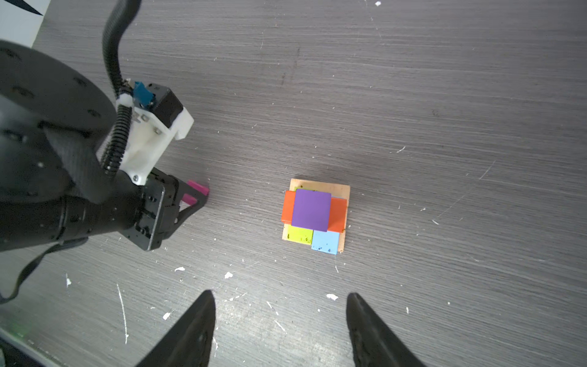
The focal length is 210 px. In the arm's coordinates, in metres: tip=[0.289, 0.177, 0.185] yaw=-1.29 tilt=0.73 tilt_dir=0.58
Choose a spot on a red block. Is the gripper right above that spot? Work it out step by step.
Red block: at (338, 216)
Spot straight below the gripper: (316, 258)
Error right in the image ≈ 0.029 m
Error up in the image ≈ 0.043 m
Image right, in the arm's axes = (cos(yaw), sin(yaw)) = (cos(-1.29), sin(-1.29)) = (0.277, -0.961)
Image up, in the arm's axes = (-sin(yaw), cos(yaw)) = (0.961, 0.277)
Move = error right * image right + error up * image up = 0.029 * (0.277, -0.961) + 0.043 * (0.961, 0.277) = (0.049, -0.016) m
Goal = tip + move = (0.289, 0.177) + (0.049, -0.016) = (0.338, 0.161) m
Distance to move = sqrt(0.049^2 + (-0.016)^2) = 0.052 m
Lined up (within 0.02 m)? 0.052 >= 0.02, so no
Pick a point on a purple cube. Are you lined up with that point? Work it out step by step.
Purple cube: at (310, 209)
Spot straight below the gripper: (316, 258)
Error right in the image ≈ 0.008 m, after correcting for the viewing angle (in raw pixels, the point is left of the landing spot)
Error up in the image ≈ 0.047 m
Image right, in the arm's axes = (cos(yaw), sin(yaw)) = (cos(-1.29), sin(-1.29)) = (0.277, -0.961)
Image up, in the arm's axes = (-sin(yaw), cos(yaw)) = (0.961, 0.277)
Move = error right * image right + error up * image up = 0.008 * (0.277, -0.961) + 0.047 * (0.961, 0.277) = (0.047, 0.005) m
Goal = tip + move = (0.289, 0.177) + (0.047, 0.005) = (0.336, 0.182) m
Distance to move = sqrt(0.047^2 + 0.005^2) = 0.047 m
Lined up (within 0.02 m)? 0.047 >= 0.02, so no
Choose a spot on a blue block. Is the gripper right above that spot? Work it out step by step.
Blue block: at (326, 243)
Spot straight below the gripper: (316, 258)
Error right in the image ≈ 0.015 m
Error up in the image ≈ 0.019 m
Image right, in the arm's axes = (cos(yaw), sin(yaw)) = (cos(-1.29), sin(-1.29)) = (0.277, -0.961)
Image up, in the arm's axes = (-sin(yaw), cos(yaw)) = (0.961, 0.277)
Move = error right * image right + error up * image up = 0.015 * (0.277, -0.961) + 0.019 * (0.961, 0.277) = (0.022, -0.009) m
Goal = tip + move = (0.289, 0.177) + (0.022, -0.009) = (0.311, 0.168) m
Distance to move = sqrt(0.022^2 + (-0.009)^2) = 0.024 m
Lined up (within 0.02 m)? 0.024 >= 0.02, so no
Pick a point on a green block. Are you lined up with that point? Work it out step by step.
Green block: at (300, 236)
Spot straight below the gripper: (316, 258)
Error right in the image ≈ -0.015 m
Error up in the image ≈ 0.025 m
Image right, in the arm's axes = (cos(yaw), sin(yaw)) = (cos(-1.29), sin(-1.29)) = (0.277, -0.961)
Image up, in the arm's axes = (-sin(yaw), cos(yaw)) = (0.961, 0.277)
Move = error right * image right + error up * image up = -0.015 * (0.277, -0.961) + 0.025 * (0.961, 0.277) = (0.020, 0.021) m
Goal = tip + move = (0.289, 0.177) + (0.020, 0.021) = (0.309, 0.198) m
Distance to move = sqrt(0.020^2 + 0.021^2) = 0.029 m
Lined up (within 0.02 m)? 0.029 >= 0.02, so no
